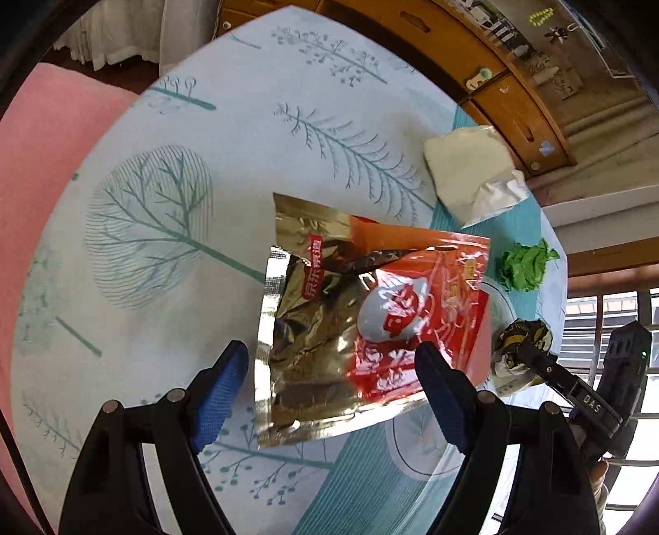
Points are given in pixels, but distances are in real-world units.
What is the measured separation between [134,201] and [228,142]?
2.63 inches

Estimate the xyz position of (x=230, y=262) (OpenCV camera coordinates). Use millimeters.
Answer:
(-51, -8, 125)

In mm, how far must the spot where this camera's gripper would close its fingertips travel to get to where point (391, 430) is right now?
87

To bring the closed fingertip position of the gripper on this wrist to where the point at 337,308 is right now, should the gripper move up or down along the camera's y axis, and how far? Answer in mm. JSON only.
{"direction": "up", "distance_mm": 23}

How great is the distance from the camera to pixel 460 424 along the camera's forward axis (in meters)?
0.063

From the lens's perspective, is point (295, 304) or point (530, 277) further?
point (530, 277)

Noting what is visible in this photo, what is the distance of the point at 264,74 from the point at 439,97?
0.205m

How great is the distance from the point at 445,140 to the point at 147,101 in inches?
9.14

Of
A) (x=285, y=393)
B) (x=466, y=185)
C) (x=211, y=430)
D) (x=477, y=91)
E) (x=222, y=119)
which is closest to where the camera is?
(x=211, y=430)

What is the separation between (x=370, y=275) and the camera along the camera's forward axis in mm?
97

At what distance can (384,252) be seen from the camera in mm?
101

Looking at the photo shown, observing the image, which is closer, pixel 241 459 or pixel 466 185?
pixel 241 459

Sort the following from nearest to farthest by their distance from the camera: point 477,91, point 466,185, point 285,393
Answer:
point 285,393, point 466,185, point 477,91

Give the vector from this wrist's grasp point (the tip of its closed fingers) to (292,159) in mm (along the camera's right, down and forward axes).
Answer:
(-23, -108, 14)

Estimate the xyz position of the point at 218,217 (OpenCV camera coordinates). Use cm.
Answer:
(-5.9, -3.3, 12.5)

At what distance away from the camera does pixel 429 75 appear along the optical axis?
48.7cm

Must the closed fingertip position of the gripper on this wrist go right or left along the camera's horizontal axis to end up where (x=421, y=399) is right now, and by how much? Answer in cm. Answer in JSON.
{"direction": "right", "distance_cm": 5.7}

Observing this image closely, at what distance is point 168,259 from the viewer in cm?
11.3

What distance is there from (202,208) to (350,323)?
98mm

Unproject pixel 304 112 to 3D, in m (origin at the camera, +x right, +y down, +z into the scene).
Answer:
(-0.017, -0.118, 0.152)

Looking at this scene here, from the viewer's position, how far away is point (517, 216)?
25.2 cm

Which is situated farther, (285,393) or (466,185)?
(466,185)

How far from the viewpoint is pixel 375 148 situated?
0.560 feet

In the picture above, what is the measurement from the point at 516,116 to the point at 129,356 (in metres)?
0.851

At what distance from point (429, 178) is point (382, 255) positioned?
131 mm

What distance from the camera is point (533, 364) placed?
16.1 centimetres

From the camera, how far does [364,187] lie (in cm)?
16.2
